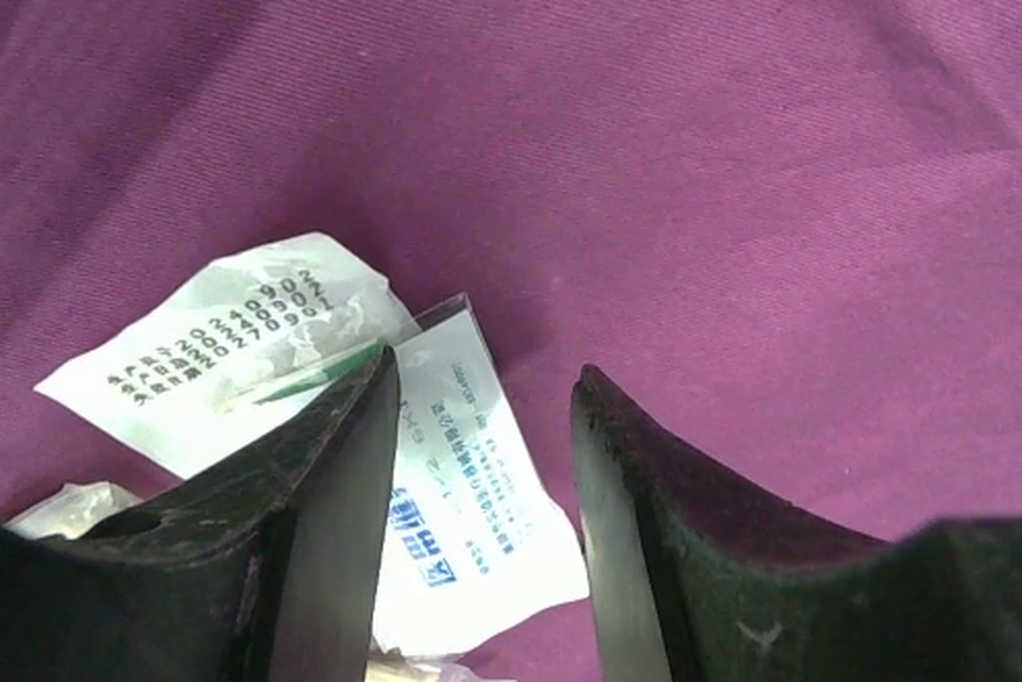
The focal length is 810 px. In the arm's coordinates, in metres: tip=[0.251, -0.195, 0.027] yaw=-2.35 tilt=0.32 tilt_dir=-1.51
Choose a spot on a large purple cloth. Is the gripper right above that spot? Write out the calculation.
Large purple cloth: pixel (755, 81)
Going straight down, the gripper lands at: (474, 357)
Gap right in the picture ≈ 0.048 m
Gap up in the picture ≈ 0.049 m
Picture right, in the arm's axes = (cos(yaw), sin(yaw)) = (cos(-2.35), sin(-2.35)) = (-0.703, -0.711)
Picture up, in the arm's axes = (-sin(yaw), cos(yaw)) = (0.711, -0.703)
Move = gap right × picture right + gap up × picture up = 0.048 × (-0.703, -0.711) + 0.049 × (0.711, -0.703) = (0.001, -0.069) m
New position = tip + move = (0.251, -0.195) + (0.001, -0.069) = (0.252, -0.264) m
Distance to move = √(0.001² + (-0.069)²) = 0.069 m
Lined up (within 0.02 m)? 0.069 ≥ 0.02, so no
